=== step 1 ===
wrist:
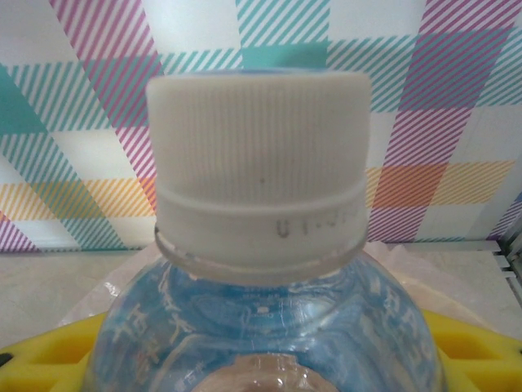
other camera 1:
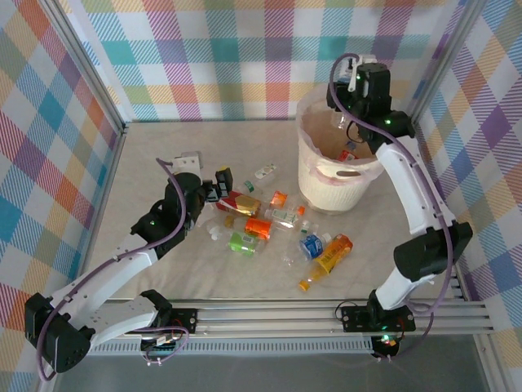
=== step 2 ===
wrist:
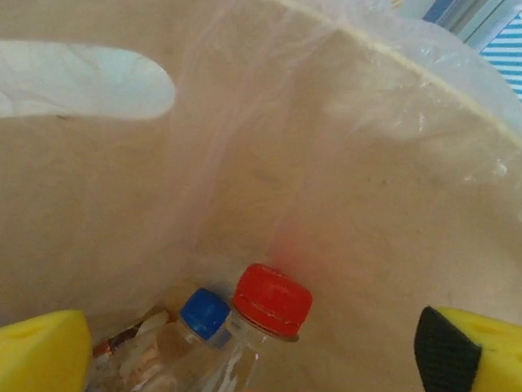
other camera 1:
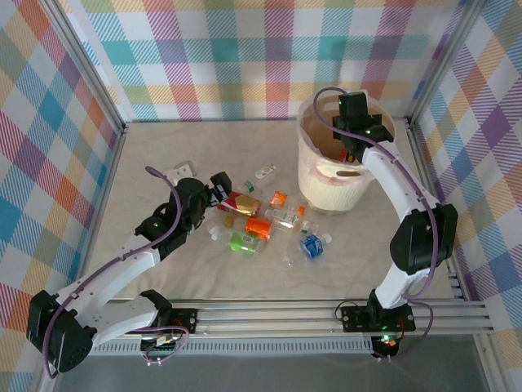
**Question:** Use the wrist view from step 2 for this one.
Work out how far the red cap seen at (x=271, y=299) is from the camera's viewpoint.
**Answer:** Close to 0.160 m.

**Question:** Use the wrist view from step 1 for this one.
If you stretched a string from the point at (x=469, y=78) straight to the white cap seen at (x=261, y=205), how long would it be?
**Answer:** Looks like 0.384 m.

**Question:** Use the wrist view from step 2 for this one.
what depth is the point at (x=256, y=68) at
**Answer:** 0.101 m.

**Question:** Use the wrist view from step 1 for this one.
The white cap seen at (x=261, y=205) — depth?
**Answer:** It's about 0.064 m away.

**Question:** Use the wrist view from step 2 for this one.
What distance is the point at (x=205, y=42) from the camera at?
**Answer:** 0.097 m, roughly.

